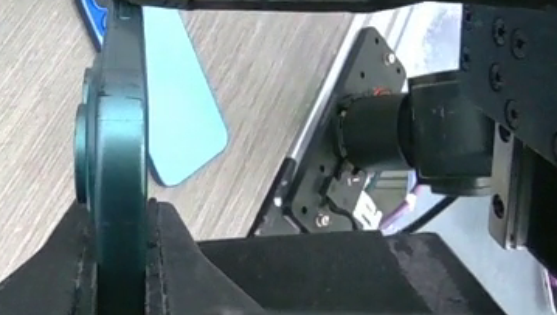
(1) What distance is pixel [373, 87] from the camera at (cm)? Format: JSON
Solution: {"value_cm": 62}
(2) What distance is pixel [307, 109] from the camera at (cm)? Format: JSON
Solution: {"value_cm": 57}
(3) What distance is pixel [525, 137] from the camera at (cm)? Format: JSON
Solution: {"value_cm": 15}
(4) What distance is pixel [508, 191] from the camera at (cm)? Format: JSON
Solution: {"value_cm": 17}
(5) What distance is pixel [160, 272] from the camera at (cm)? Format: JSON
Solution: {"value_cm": 10}
